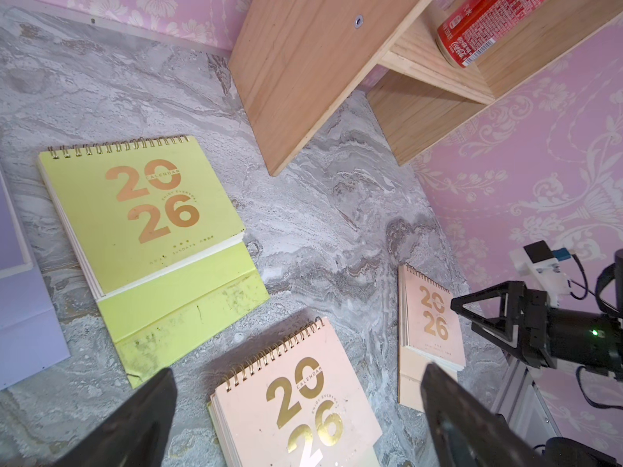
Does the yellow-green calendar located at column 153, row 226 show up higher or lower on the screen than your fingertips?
higher
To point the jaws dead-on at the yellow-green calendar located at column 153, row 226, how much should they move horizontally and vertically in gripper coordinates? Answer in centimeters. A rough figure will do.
left by 15, down by 3
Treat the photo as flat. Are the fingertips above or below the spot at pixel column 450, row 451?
above
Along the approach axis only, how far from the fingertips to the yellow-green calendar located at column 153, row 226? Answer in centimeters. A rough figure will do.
18
